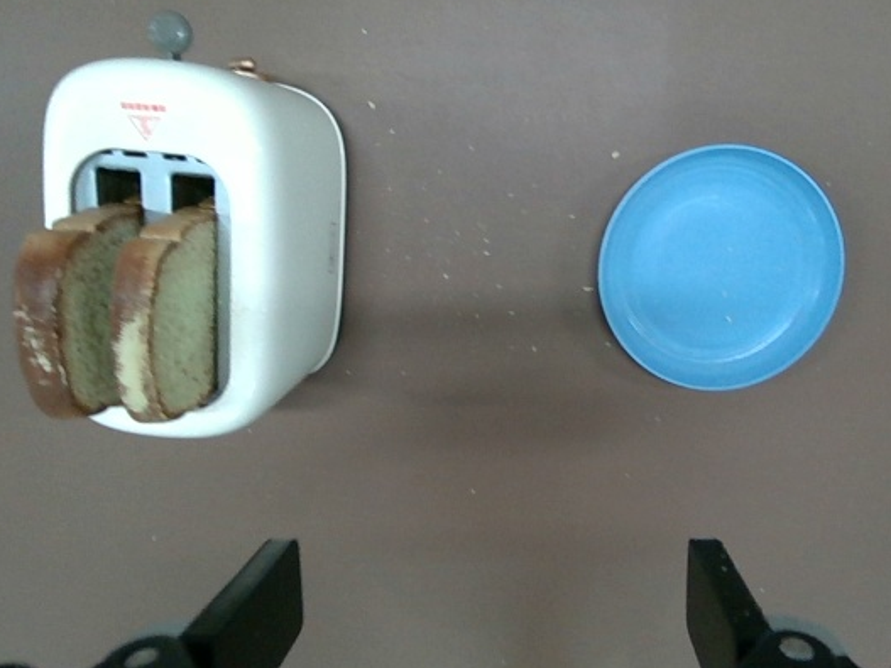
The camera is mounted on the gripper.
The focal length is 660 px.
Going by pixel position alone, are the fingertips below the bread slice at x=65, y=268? yes
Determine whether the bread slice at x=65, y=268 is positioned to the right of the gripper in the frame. no
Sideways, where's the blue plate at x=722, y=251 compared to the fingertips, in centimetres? right 16.1 cm
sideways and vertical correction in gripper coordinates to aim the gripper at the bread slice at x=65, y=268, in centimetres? left 21.7 cm and up 6.7 cm
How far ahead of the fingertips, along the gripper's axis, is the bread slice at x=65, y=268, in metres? about 0.154 m
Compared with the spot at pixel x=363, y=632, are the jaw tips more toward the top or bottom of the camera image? top
